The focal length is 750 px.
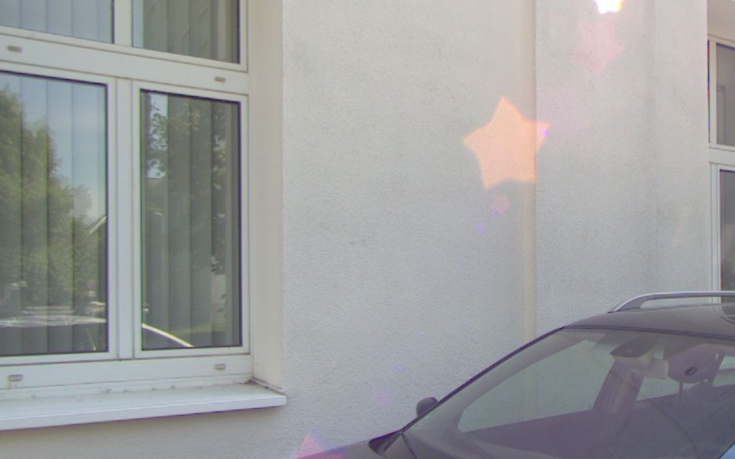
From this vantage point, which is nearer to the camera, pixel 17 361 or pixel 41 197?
pixel 17 361

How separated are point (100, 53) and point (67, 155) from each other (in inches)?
24.4

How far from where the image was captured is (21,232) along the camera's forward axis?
3714 mm

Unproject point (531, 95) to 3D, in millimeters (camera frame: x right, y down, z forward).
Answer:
(853, -664, 3880)

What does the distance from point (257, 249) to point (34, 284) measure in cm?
114

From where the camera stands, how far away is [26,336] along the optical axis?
3.66 metres

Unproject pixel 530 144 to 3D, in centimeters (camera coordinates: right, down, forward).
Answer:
(84, -42, 383)

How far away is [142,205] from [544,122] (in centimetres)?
210

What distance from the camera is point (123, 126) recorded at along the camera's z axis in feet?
11.3

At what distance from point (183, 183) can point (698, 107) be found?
346cm

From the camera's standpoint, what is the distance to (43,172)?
3766 mm

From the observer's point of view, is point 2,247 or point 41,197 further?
point 41,197

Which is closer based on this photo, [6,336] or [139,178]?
[6,336]

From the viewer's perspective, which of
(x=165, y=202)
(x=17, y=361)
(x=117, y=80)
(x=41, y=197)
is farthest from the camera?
(x=165, y=202)

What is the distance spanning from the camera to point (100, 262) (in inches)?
131

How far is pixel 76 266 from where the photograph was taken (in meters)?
3.79

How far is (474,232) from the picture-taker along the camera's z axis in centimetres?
376

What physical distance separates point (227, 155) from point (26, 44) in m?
0.89

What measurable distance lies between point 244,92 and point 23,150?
1.07 metres

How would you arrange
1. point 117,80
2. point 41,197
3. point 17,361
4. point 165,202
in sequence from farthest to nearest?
point 165,202 > point 41,197 > point 117,80 > point 17,361

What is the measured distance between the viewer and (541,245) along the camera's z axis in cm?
382

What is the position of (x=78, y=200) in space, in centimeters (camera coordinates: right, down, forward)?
(-139, -13, 383)

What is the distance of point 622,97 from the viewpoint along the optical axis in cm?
417
